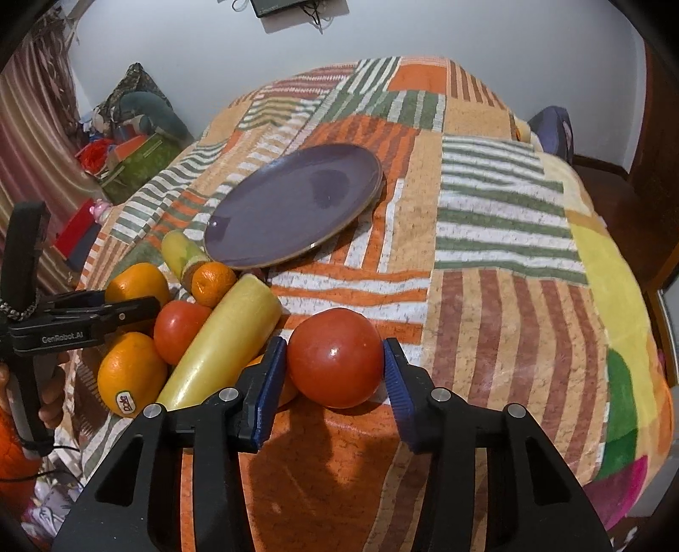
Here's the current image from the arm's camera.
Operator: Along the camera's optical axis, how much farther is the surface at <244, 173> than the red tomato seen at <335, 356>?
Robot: 22.2 centimetres
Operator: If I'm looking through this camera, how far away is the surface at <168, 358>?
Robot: 14.4 centimetres
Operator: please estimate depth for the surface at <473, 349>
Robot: 12.5 centimetres
